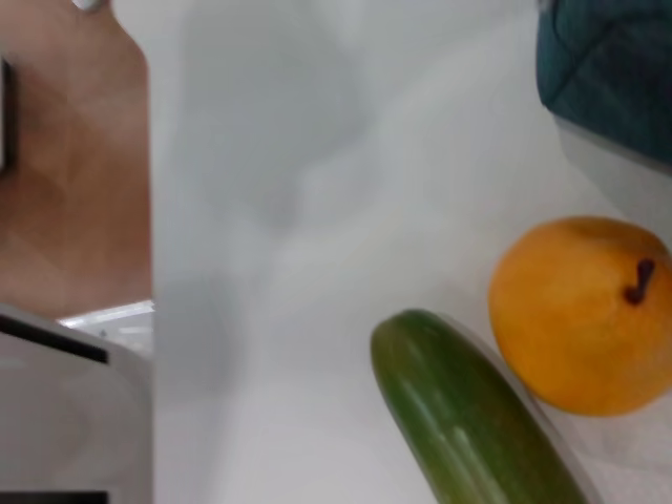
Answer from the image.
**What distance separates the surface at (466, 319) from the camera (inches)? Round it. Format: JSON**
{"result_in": 12}

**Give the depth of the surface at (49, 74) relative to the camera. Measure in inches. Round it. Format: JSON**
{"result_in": 68}

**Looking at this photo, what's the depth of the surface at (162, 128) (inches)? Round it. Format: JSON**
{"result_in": 15}

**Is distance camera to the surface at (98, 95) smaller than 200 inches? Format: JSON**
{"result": true}

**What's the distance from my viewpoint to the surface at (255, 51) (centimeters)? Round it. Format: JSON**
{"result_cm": 38}

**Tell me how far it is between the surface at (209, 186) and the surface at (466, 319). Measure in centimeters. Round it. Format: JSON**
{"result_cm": 16}

